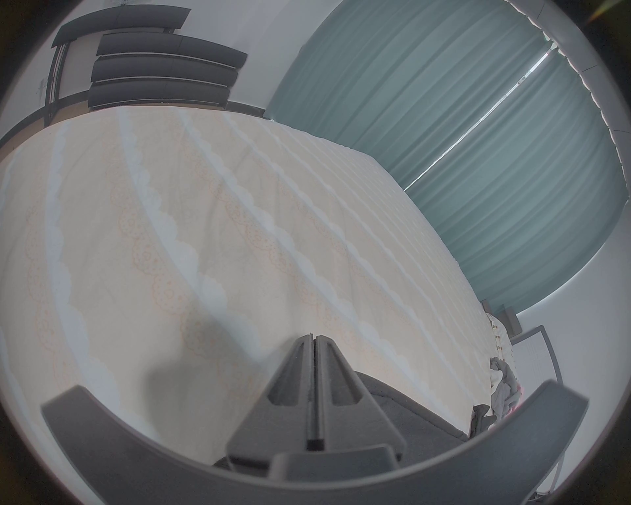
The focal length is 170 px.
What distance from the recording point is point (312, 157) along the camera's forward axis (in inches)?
12.62

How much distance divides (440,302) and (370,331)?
0.279 m

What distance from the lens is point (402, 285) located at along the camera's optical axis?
0.781ft

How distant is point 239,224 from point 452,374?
378mm

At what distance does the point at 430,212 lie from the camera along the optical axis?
114.7 cm

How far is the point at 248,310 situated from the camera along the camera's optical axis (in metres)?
0.099

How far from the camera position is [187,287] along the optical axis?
0.084 metres

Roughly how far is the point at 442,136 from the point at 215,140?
1.459 meters

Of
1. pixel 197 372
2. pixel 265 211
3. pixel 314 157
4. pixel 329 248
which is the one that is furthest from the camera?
pixel 314 157

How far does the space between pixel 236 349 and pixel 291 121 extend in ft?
6.663

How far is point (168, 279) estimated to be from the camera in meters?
0.079

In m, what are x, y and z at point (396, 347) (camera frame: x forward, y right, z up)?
(0.156, 0.086, -0.101)

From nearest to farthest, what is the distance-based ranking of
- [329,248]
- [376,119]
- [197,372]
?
[197,372], [329,248], [376,119]

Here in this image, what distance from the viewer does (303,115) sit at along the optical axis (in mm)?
1414

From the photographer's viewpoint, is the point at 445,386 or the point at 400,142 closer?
the point at 445,386

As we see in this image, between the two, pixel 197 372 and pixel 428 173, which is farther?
pixel 428 173

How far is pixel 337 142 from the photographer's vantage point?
4.436ft

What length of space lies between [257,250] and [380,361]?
0.146 metres

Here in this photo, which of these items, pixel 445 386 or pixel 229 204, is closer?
pixel 229 204

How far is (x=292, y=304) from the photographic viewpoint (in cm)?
12.0

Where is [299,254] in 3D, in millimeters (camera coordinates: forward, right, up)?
(152, -14, -2)

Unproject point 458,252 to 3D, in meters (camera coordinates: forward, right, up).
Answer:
(1.136, 1.169, 0.002)

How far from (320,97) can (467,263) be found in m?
1.962
